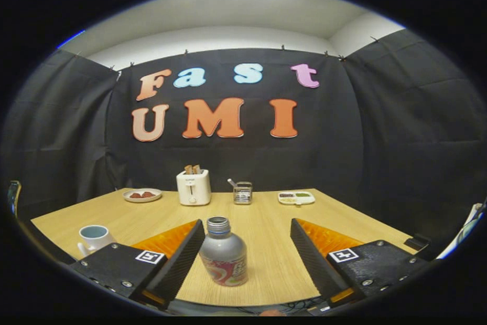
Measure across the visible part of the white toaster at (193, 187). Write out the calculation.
Real span ~ 14.7 cm
Edge pixels: (177, 189), (210, 186)
Span in the image = sqrt((210 - 177)**2 + (189 - 186)**2) = 33 px
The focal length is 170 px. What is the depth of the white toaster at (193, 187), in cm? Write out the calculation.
Depth = focal length * real span / span in the image = 170 * 14.7 / 33 = 75.7 cm
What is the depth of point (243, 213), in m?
0.638
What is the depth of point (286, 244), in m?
0.383
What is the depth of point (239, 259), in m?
0.210
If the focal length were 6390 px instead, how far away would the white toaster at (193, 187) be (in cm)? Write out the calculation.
Depth = focal length * real span / span in the image = 6390 * 14.7 / 33 = 2846.5 cm
